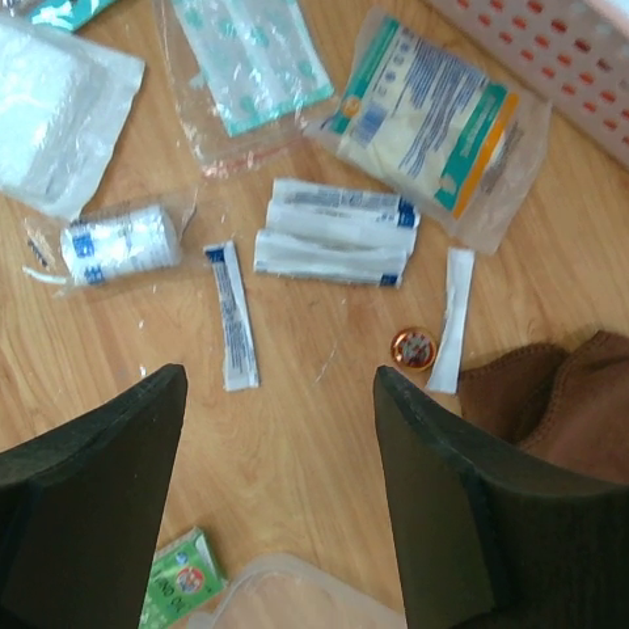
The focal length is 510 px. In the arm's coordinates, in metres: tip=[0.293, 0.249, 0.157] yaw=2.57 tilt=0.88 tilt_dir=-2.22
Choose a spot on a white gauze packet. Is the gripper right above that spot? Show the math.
White gauze packet: at (20, 105)
Where the gripper would land: (265, 346)
Offset right in the image ≈ -0.129 m
Offset up in the image ≈ 0.129 m
Image right, in the arm's axes = (cos(yaw), sin(yaw)) = (cos(2.57), sin(2.57)) = (-0.841, 0.541)
Image up, in the arm's axes = (-sin(yaw), cos(yaw)) = (-0.541, -0.841)
Move = offset right × image right + offset up × image up = -0.129 × (-0.841, 0.541) + 0.129 × (-0.541, -0.841) = (0.039, -0.178) m
Target = tip + move = (0.293, 0.249) + (0.039, -0.178) = (0.332, 0.071) m
Length of the move = √(0.039² + (-0.178)²) = 0.182 m
Lined up (within 0.02 m)? 0.182 ≥ 0.02, so no
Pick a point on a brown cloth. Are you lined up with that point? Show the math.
Brown cloth: at (620, 412)
Where the gripper would land: (265, 346)
Offset right in the image ≈ 0.194 m
Offset up in the image ≈ -0.036 m
Image right, in the arm's axes = (cos(yaw), sin(yaw)) = (cos(2.57), sin(2.57)) = (-0.841, 0.541)
Image up, in the arm's axes = (-sin(yaw), cos(yaw)) = (-0.541, -0.841)
Move = offset right × image right + offset up × image up = 0.194 × (-0.841, 0.541) + (-0.036) × (-0.541, -0.841) = (-0.144, 0.135) m
Target = tip + move = (0.293, 0.249) + (-0.144, 0.135) = (0.149, 0.384) m
Length of the move = √((-0.144)² + 0.135²) = 0.197 m
Lined up (within 0.02 m)? 0.197 ≥ 0.02, so no
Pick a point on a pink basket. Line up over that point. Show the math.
Pink basket: at (573, 49)
Where the gripper would land: (265, 346)
Offset right in the image ≈ 0.149 m
Offset up in the image ≈ 0.148 m
Image right, in the arm's axes = (cos(yaw), sin(yaw)) = (cos(2.57), sin(2.57)) = (-0.841, 0.541)
Image up, in the arm's axes = (-sin(yaw), cos(yaw)) = (-0.541, -0.841)
Move = offset right × image right + offset up × image up = 0.149 × (-0.841, 0.541) + 0.148 × (-0.541, -0.841) = (-0.205, -0.044) m
Target = tip + move = (0.293, 0.249) + (-0.205, -0.044) = (0.088, 0.205) m
Length of the move = √((-0.205)² + (-0.044)²) = 0.210 m
Lined up before moving (within 0.02 m)? 0.210 ≥ 0.02, so no
